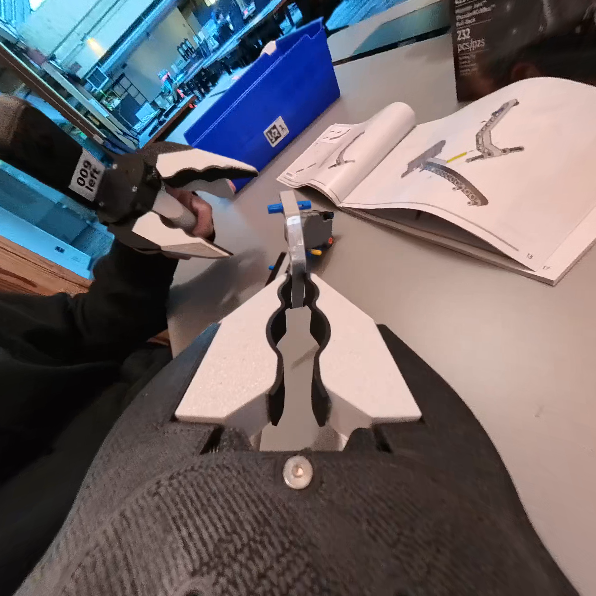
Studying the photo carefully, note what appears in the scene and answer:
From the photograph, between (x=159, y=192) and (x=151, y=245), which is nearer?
(x=151, y=245)

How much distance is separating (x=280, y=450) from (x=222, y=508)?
5.90 inches

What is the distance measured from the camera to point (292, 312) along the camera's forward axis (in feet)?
0.791

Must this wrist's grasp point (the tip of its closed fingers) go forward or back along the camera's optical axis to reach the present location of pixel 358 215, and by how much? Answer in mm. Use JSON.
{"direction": "forward", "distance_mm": 104}

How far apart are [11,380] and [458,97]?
524mm

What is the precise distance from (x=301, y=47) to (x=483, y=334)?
0.480 m

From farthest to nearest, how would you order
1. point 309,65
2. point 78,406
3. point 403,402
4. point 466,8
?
point 309,65
point 78,406
point 466,8
point 403,402

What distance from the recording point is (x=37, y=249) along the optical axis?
11.825ft

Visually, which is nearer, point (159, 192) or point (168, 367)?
point (168, 367)

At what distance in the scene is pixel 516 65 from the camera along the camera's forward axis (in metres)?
0.208

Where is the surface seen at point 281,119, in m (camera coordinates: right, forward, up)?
(-0.029, 0.435, 0.311)

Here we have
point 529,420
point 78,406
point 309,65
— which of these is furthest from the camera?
point 309,65

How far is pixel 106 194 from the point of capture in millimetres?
245

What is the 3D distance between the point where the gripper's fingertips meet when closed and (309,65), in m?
0.437

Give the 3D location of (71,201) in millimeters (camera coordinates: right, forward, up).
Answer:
(-3917, 4325, 1662)

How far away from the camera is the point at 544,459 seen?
0.363 feet

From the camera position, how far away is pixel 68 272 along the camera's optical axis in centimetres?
80.6

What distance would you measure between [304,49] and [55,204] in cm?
571.5

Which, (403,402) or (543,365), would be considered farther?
(543,365)

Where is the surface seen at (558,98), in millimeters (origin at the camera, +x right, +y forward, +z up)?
(173, 166, 133)

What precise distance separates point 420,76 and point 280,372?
1.470 feet

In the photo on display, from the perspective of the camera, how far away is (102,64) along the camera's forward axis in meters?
4.442

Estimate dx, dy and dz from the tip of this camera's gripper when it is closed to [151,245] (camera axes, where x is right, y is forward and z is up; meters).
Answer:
(-0.133, 0.073, 0.033)

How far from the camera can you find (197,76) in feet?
13.963

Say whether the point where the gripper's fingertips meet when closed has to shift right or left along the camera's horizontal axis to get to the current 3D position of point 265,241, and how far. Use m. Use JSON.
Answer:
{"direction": "left", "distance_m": 0.044}

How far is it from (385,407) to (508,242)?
0.149 meters

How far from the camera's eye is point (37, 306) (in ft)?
1.133
